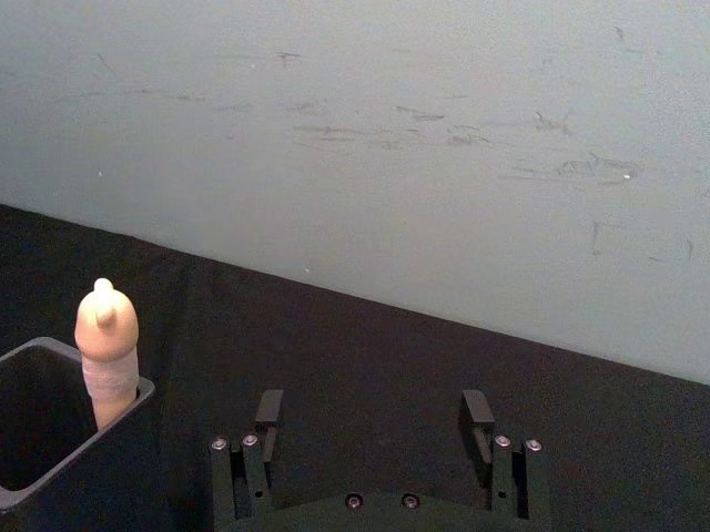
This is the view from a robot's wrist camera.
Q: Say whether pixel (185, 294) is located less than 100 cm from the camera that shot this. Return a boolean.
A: True
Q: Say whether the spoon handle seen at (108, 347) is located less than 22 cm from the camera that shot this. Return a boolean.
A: True
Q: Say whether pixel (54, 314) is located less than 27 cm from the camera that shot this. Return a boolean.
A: False
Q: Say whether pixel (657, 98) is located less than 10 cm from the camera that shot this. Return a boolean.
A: False
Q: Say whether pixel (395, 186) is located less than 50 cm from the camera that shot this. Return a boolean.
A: True
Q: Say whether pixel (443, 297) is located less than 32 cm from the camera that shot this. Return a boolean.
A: False
